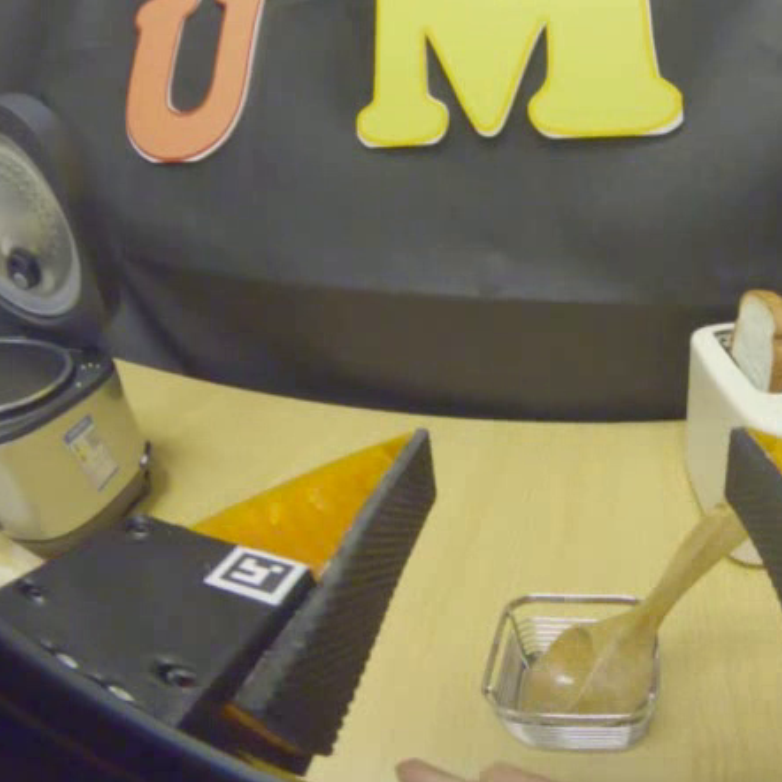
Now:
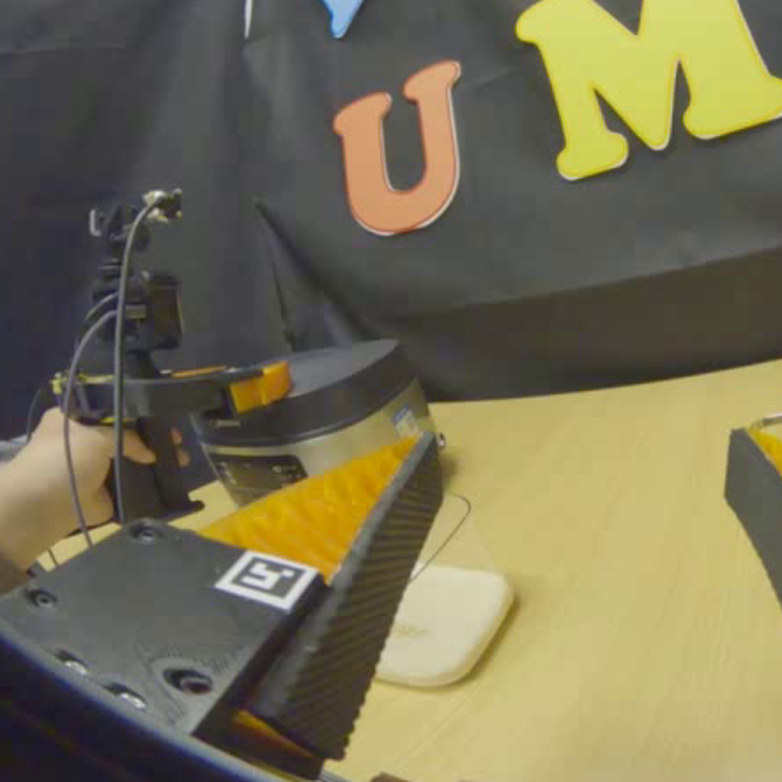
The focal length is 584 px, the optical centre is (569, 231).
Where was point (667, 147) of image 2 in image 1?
[499, 135]
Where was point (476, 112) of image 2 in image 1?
[284, 33]
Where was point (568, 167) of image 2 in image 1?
[369, 129]
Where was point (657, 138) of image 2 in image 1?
[488, 120]
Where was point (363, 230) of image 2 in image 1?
[132, 150]
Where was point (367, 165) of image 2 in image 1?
[154, 72]
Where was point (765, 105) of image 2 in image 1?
[641, 112]
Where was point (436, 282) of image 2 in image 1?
[187, 240]
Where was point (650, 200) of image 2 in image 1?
[461, 199]
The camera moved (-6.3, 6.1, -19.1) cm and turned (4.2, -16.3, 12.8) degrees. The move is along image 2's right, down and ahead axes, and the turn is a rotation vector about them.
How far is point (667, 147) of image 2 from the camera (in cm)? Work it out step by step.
Match in image 1: (499, 135)
Lens distortion: too large to triangulate
Depth ≈ 77.2 cm
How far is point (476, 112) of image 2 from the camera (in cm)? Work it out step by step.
Match in image 1: (284, 33)
Lens distortion: too large to triangulate
Depth ≈ 90.6 cm
